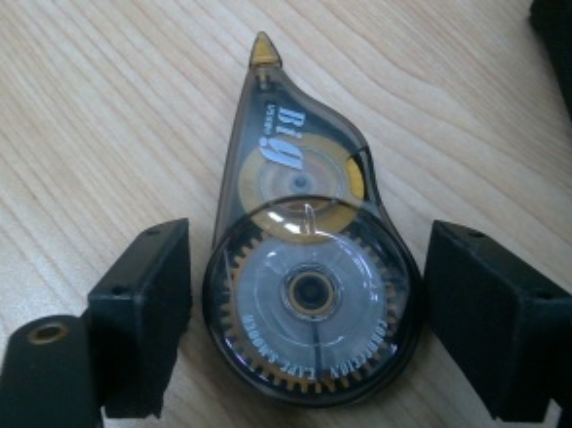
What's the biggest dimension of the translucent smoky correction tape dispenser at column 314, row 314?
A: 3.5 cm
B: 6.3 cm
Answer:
B
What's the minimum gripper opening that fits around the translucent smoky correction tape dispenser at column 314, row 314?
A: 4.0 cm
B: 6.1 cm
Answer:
A
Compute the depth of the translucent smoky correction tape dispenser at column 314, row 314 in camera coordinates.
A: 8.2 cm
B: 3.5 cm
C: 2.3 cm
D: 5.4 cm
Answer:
A
